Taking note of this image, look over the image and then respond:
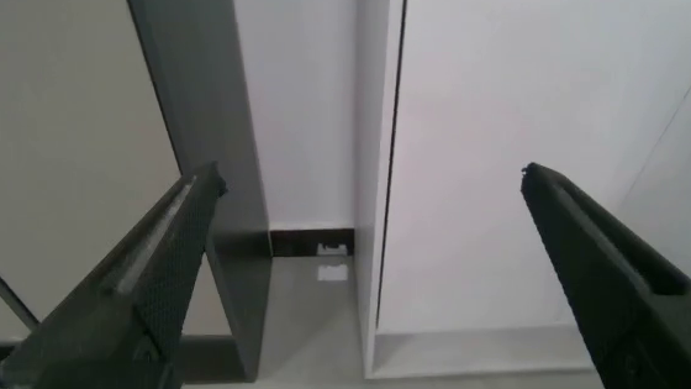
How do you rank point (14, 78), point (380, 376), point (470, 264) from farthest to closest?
point (380, 376)
point (470, 264)
point (14, 78)

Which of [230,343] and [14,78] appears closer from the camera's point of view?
[14,78]

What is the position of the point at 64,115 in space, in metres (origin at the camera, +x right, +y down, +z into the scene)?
(-0.227, -0.064, 0.322)

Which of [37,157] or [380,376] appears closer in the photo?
[37,157]

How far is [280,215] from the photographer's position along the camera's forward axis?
2.506 feet

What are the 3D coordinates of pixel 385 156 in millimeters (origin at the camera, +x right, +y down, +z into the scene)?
(35, -34, 359)

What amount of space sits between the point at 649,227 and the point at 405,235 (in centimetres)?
27.0

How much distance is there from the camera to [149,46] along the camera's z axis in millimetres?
294

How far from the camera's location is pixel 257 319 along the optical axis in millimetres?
650

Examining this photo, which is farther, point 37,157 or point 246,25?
point 246,25

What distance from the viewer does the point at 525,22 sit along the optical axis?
29.2 centimetres

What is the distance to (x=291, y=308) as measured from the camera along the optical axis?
2.490ft

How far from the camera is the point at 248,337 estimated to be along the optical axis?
0.587m

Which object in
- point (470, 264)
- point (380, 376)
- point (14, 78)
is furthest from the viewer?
point (380, 376)

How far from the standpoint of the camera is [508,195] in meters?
0.395

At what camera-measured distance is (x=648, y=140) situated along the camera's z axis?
0.362 m

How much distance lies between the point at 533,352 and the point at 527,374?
0.041 meters

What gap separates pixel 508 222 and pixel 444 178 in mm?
97

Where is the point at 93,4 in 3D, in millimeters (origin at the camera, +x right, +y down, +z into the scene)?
(-174, -131, 274)

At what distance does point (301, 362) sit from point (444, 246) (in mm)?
375

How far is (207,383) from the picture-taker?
2.032ft

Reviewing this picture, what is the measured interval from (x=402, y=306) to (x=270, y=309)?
13.10 inches

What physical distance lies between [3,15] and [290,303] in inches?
23.86
